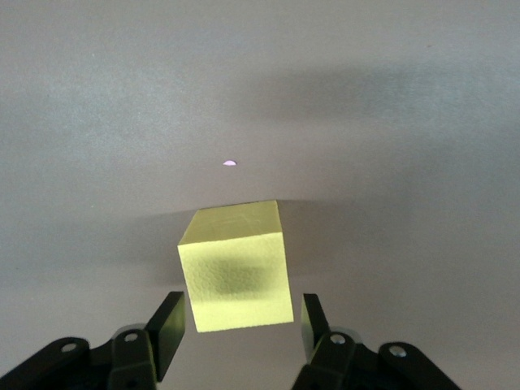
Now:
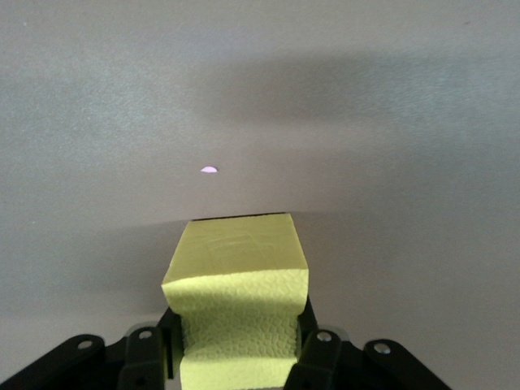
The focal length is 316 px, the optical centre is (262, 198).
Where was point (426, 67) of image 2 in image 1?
[400, 80]
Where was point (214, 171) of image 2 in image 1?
[234, 164]
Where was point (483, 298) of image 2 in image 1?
[457, 269]
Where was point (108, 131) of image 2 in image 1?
[152, 134]
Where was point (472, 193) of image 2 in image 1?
[443, 180]
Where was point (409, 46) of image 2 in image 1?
[385, 64]
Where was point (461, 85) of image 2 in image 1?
[429, 93]
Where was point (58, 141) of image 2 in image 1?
[114, 142]
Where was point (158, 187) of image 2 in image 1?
[190, 177]
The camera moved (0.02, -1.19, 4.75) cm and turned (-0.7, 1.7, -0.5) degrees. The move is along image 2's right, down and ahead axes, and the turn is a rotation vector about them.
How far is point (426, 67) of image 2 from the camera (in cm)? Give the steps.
Match in image 1: (400, 80)
Lens distortion: small
Corrected for the turn = (400, 80) rotated by (0.7, -1.7, 0.5) degrees = (391, 78)
Disparity in x = 391 − 426 = -35 px
Pixels from centre = 391 − 262 = 129 px
Depth = (focal length × move right − pixels from centre × move ahead) / disparity = (316 × 0.02 − 129 × 4.75) / (-35) = (6.32 − 612.75) / (-35) = -606.43 / (-35) = 17.3 cm
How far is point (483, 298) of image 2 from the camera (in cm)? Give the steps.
Match in image 1: (457, 269)
Lens distortion: small
Corrected for the turn = (457, 269) rotated by (0.7, -1.7, 0.5) degrees = (443, 265)
Disparity in x = 443 − 483 = -40 px
Pixels from centre = 443 − 262 = 181 px
Depth = (focal length × move right − pixels from centre × move ahead) / disparity = (316 × 0.02 − 181 × 4.75) / (-40) = (6.32 − 859.75) / (-40) = -853.43 / (-40) = 21.3 cm
